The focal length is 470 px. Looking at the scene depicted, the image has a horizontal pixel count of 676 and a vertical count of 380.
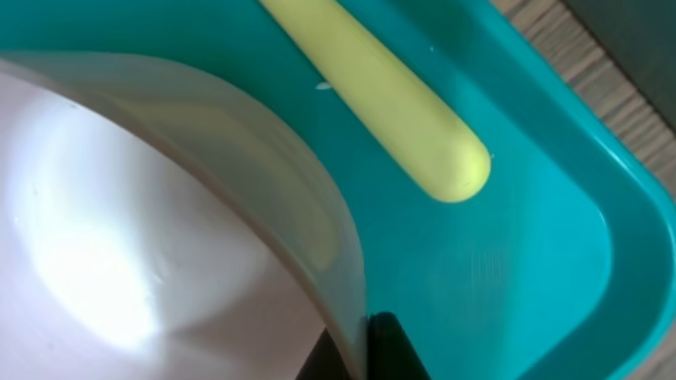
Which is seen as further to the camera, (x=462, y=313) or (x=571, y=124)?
(x=462, y=313)

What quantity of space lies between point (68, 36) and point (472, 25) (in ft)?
0.359

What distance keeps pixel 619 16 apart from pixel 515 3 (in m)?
0.027

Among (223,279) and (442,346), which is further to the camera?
(442,346)

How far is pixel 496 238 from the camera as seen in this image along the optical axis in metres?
0.150

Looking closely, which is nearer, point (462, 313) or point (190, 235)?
point (190, 235)

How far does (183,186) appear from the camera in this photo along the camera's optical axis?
0.406 feet

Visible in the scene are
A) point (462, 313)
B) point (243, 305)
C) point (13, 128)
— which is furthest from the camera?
point (462, 313)

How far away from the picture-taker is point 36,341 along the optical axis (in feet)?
0.422

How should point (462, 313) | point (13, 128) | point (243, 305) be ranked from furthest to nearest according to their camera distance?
point (462, 313)
point (243, 305)
point (13, 128)

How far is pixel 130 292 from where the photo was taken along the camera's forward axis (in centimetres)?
13.6

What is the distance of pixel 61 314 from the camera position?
0.435 feet

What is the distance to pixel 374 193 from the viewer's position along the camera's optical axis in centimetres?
14.5

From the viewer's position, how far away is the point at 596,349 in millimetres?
157

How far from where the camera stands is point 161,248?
132mm

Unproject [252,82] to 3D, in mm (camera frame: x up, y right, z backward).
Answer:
(31, -24, -133)

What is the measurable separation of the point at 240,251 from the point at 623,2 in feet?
0.377

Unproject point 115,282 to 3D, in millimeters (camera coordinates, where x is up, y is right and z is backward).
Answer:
(-26, -62, -135)

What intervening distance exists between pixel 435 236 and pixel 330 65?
0.212 ft

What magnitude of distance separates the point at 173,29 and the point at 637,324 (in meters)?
0.170

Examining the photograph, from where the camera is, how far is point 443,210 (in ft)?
0.482

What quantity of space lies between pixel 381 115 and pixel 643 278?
0.336 feet

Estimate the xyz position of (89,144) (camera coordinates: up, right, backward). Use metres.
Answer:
(0.011, -0.062, -0.119)
